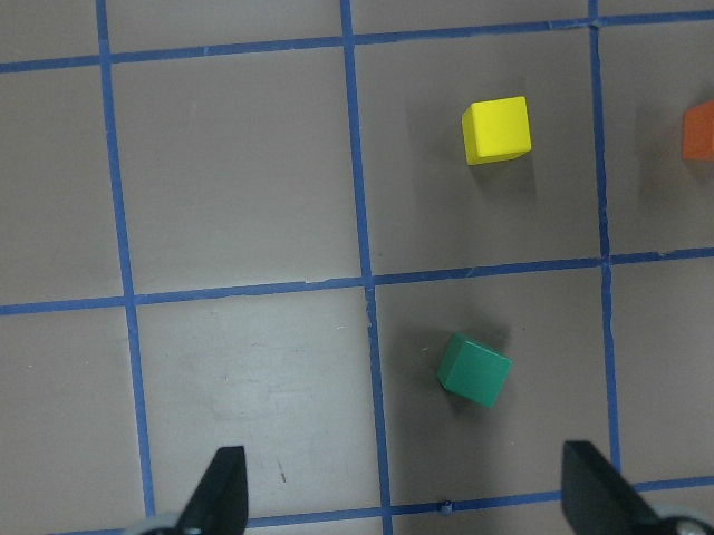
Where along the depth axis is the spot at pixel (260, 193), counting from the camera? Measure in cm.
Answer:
51.3 centimeters
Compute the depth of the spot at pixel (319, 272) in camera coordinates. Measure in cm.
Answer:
51.8 centimeters
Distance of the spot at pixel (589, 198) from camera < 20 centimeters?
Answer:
no
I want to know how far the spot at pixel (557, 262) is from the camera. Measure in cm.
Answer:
52.2 centimeters
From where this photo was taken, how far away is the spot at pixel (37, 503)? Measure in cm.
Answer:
52.4 centimeters
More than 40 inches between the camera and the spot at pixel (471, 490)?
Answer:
no
